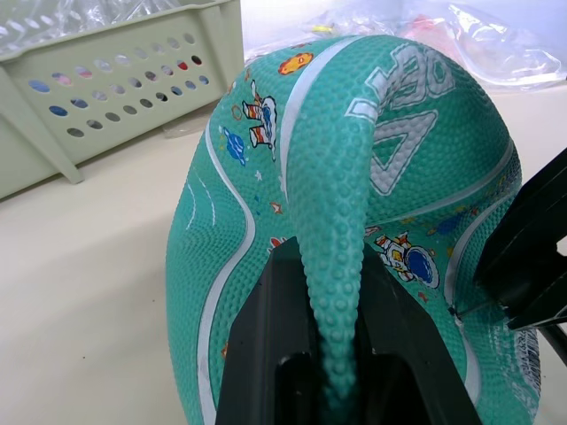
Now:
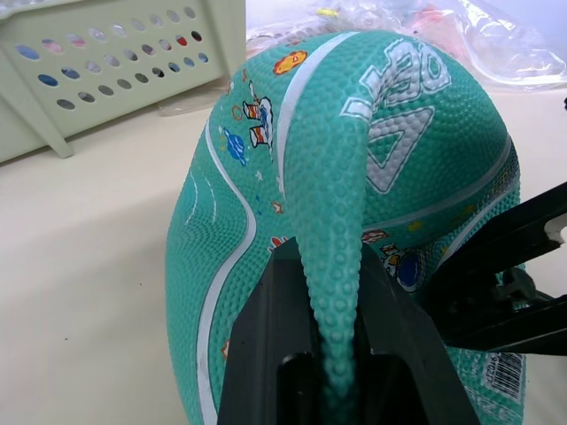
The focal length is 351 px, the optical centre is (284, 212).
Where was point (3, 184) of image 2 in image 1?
[19, 212]
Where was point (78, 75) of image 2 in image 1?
[86, 104]
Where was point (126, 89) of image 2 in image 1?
[131, 115]
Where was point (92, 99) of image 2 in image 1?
[100, 126]
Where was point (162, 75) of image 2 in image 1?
[165, 99]
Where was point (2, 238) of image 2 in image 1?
[19, 263]
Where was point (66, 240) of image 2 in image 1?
[80, 262]
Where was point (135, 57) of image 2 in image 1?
[139, 84]
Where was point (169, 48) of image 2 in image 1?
[171, 73]
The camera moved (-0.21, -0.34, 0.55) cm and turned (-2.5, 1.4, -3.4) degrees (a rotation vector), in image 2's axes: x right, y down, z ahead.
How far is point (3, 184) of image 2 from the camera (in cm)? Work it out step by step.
In image 1: (19, 212)
Lens distortion: small
Without the rotation = (19, 212) rotated by (2.5, -1.4, 3.4) degrees = (6, 180)
Parallax in y = 180 - 184 = -4 px, too small to triangulate
Depth by eye ≈ 26.8 cm
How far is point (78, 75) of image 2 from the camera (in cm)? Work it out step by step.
In image 1: (86, 104)
Lens distortion: small
Without the rotation = (86, 104) rotated by (2.5, -1.4, 3.4) degrees = (79, 73)
Parallax in y = 73 - 75 = -2 px, too small to triangulate
Depth by eye ≈ 28.0 cm
